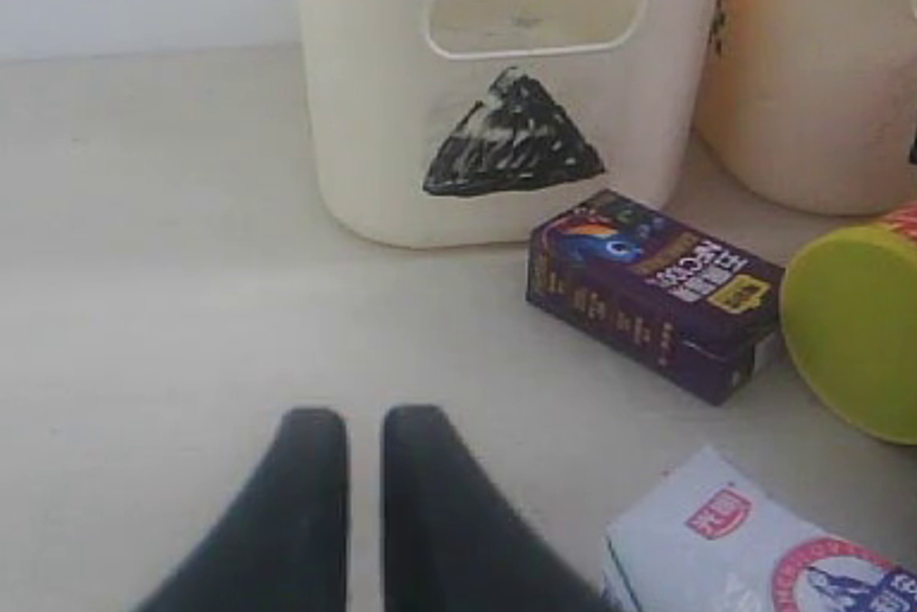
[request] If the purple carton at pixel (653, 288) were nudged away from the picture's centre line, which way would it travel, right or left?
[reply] right
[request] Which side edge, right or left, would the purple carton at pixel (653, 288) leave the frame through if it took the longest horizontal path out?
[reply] left
